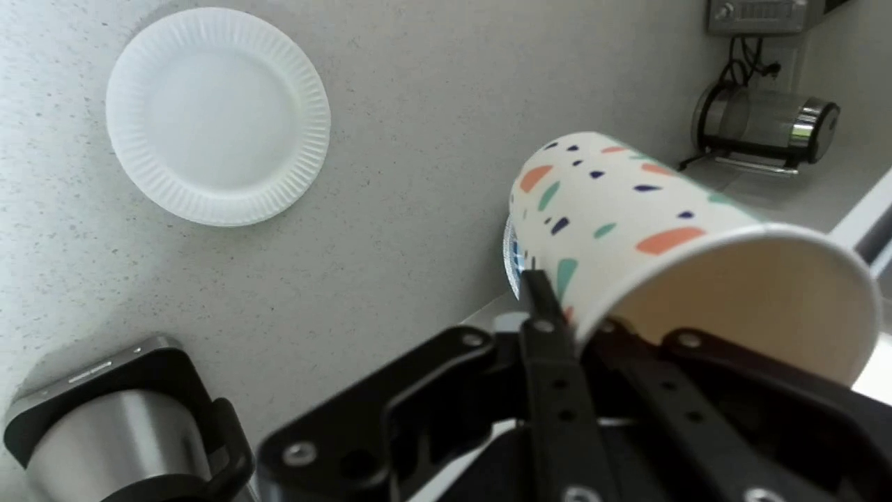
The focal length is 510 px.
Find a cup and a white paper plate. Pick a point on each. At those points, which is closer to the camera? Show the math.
Cup: at (614, 195), depth ~ 15.2 cm
White paper plate: at (219, 118), depth ~ 55.1 cm
Depths: 15.2 < 55.1
Answer: cup
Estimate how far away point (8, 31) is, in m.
0.426
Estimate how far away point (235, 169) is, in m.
0.579
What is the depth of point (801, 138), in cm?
109.1
